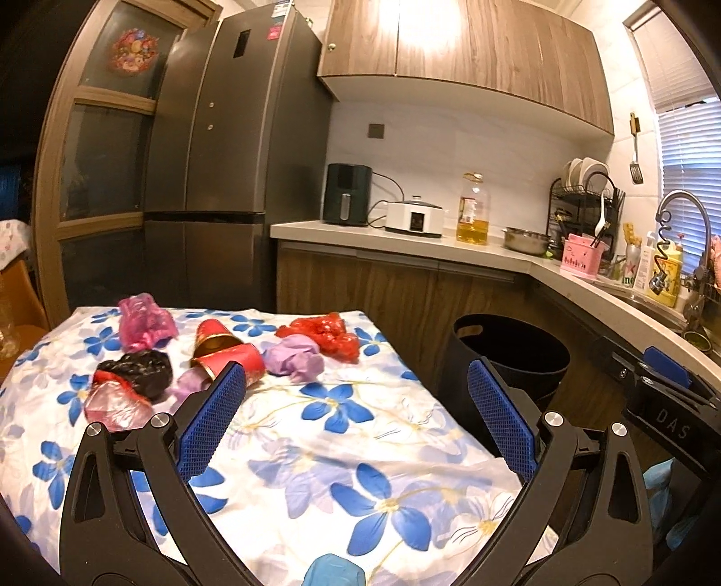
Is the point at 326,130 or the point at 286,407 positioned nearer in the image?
the point at 286,407

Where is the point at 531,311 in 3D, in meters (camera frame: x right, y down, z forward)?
(0.620, 0.087, 0.837)

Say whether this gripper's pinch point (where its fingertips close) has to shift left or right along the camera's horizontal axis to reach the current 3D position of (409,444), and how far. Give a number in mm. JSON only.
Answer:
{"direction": "right", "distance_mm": 60}

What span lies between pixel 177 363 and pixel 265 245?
2.372 feet

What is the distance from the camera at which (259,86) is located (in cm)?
75.8

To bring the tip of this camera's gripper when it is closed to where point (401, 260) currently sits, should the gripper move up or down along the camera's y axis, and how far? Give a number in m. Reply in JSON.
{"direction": "up", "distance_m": 0.128}

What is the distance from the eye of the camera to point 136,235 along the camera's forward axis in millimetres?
1046

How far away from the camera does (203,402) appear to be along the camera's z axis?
3.04 inches

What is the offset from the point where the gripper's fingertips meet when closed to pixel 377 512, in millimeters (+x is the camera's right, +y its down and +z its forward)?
(19, 175, 60)

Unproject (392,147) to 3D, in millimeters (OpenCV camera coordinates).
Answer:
(194, -772, 1378)

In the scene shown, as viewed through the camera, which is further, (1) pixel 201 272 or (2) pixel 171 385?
(1) pixel 201 272

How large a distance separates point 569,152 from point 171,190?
2.13 meters

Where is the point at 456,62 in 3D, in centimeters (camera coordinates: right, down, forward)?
(44.9, -101.6, 87.3)

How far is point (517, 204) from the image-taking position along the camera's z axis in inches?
51.59

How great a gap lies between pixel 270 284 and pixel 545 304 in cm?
102.1

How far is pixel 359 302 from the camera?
103.8 centimetres

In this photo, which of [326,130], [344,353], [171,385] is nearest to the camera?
[171,385]

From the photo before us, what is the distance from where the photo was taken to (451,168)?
1.34m

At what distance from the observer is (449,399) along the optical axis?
1.334 ft

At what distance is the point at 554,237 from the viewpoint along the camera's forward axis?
4.138ft

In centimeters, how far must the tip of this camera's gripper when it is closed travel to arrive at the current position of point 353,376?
29.7

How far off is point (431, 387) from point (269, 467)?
98.0cm

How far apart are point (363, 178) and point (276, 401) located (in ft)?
3.86

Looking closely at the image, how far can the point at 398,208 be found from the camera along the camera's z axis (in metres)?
1.16

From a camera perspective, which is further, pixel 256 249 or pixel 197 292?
pixel 197 292

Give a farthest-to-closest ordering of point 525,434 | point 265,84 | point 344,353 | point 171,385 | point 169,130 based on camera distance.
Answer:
point 169,130, point 265,84, point 344,353, point 171,385, point 525,434

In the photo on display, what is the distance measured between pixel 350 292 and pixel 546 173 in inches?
52.11
